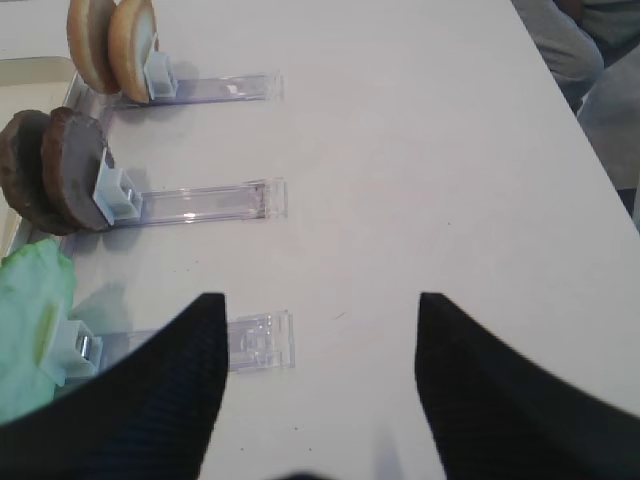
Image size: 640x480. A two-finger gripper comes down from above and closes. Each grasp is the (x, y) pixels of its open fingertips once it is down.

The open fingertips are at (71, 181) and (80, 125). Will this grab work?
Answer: No

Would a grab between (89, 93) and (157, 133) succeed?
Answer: No

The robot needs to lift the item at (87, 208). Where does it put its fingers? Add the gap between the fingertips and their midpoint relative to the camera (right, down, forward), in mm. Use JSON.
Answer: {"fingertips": [[32, 158], [117, 151]], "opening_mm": 59, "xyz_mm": [-178, -50, 353]}

